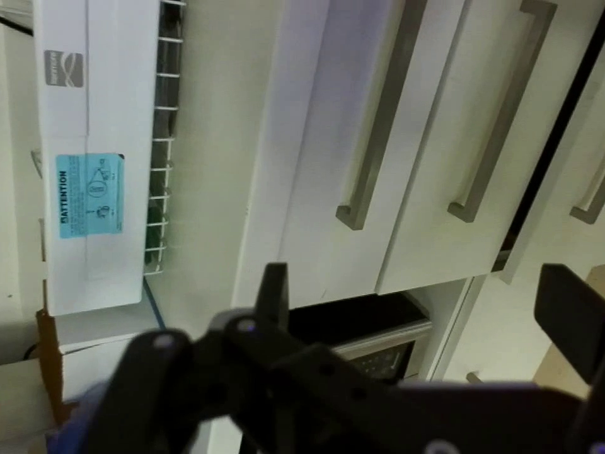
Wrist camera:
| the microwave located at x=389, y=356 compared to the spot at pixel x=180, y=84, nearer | the spot at pixel x=180, y=84 |
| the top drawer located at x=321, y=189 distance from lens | 17.1 inches |
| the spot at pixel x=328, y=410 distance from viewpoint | 3.2 inches |
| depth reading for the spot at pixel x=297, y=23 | 13.1 inches |
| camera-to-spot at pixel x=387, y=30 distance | 15.3 inches |
